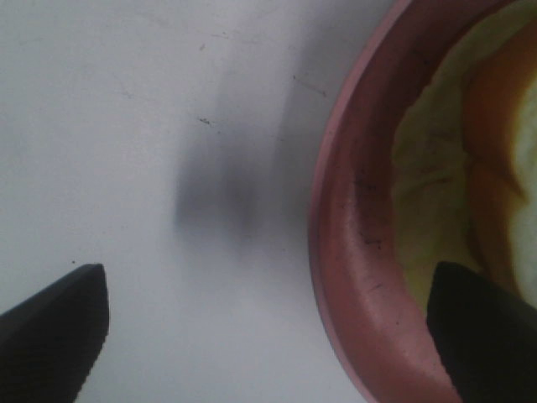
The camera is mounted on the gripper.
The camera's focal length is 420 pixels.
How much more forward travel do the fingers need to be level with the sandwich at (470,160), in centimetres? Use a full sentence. In the pointing direction, the distance still to close between the jaws and the sandwich at (470,160) is 1.4cm.
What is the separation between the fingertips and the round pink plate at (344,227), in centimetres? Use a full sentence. The distance separating the round pink plate at (344,227) from the fingertips is 4.8cm.
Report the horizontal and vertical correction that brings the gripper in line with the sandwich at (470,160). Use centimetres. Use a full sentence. To face the sandwich at (470,160) head-on, the hand should translate 5.9cm right and 3.5cm up.
